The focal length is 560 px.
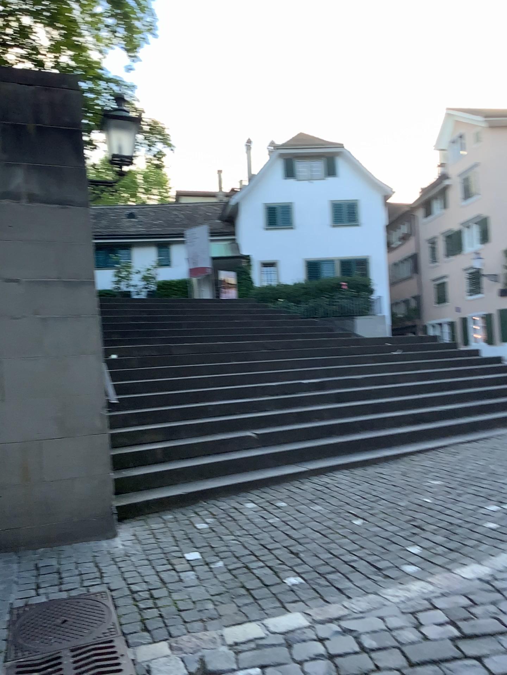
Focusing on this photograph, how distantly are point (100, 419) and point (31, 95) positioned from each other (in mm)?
2470

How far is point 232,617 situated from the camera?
2.83m

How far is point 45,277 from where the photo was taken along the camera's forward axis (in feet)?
13.5

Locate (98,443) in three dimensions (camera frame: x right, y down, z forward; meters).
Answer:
(-1.14, 0.83, 4.13)

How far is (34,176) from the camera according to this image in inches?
164

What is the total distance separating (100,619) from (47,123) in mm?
3408

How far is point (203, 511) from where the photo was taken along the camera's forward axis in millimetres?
4430

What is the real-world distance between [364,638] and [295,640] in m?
0.31

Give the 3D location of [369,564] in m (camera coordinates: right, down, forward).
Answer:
(0.71, 1.42, 3.39)

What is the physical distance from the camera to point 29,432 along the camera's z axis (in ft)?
13.1

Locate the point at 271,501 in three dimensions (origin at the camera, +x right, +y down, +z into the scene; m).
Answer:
(0.16, 1.39, 4.57)

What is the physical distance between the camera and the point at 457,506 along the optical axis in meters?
4.18

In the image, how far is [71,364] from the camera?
412cm

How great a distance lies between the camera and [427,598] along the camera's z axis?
2900 mm

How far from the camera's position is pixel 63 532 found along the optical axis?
13.0ft

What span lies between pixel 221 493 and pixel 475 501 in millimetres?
2021

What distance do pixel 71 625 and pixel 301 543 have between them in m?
1.57
